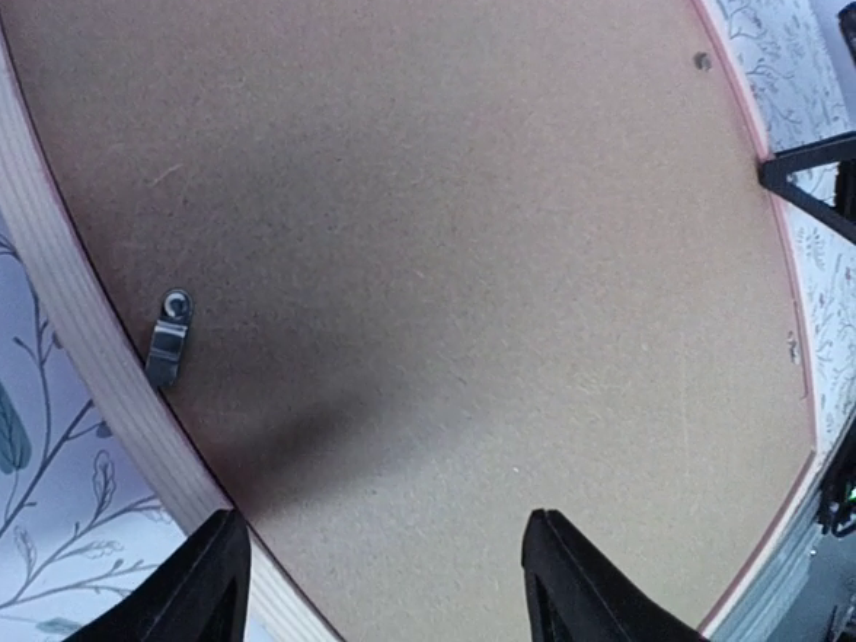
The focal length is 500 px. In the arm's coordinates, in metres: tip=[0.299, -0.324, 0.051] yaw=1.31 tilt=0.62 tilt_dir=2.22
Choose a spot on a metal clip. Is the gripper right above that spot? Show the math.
Metal clip: at (172, 328)
Going straight down, the gripper lands at: (334, 481)
Gap right in the image ≈ -0.040 m
Gap up in the image ≈ 0.043 m
Image right, in the arm's axes = (cos(yaw), sin(yaw)) = (cos(1.31), sin(1.31)) = (0.258, 0.966)
Image up, in the arm's axes = (-sin(yaw), cos(yaw)) = (-0.966, 0.258)
Move = gap right × image right + gap up × image up = -0.040 × (0.258, 0.966) + 0.043 × (-0.966, 0.258) = (-0.052, -0.028) m
New position = tip + move = (0.299, -0.324) + (-0.052, -0.028) = (0.247, -0.352) m
Distance to move = √((-0.052)² + (-0.028)²) = 0.059 m
Lined up (within 0.02 m)? 0.059 ≥ 0.02, so no
